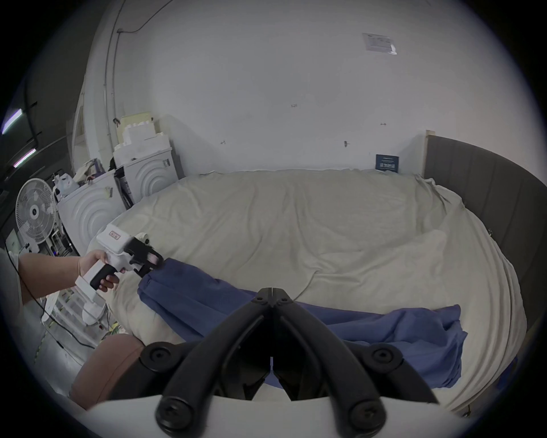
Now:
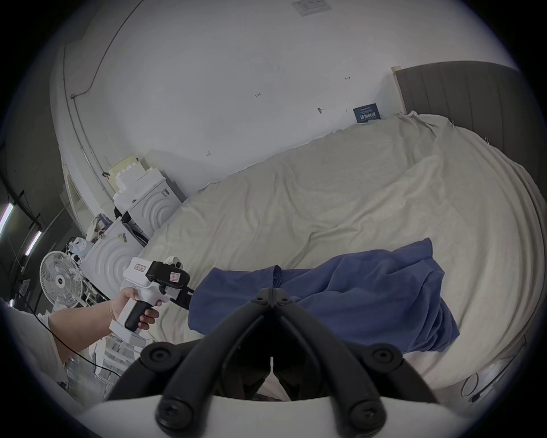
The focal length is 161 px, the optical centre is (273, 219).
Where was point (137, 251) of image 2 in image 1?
[118, 211]
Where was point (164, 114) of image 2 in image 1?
[196, 86]
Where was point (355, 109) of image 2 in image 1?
[377, 155]
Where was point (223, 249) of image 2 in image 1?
[215, 252]
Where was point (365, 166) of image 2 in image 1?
[378, 219]
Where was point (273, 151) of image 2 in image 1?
[287, 165]
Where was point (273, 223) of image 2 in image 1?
[276, 244]
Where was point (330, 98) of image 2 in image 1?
[359, 136]
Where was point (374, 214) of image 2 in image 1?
[377, 271]
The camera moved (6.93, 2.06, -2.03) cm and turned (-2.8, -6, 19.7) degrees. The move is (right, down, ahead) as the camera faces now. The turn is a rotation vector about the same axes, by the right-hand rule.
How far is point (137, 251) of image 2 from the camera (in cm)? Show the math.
In image 1: (118, 211)
Lens distortion: too large to triangulate
Estimated depth ~ 104.2 cm
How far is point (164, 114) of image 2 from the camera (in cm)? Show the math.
In image 1: (196, 86)
Lens distortion: too large to triangulate
Estimated depth ~ 107.6 cm
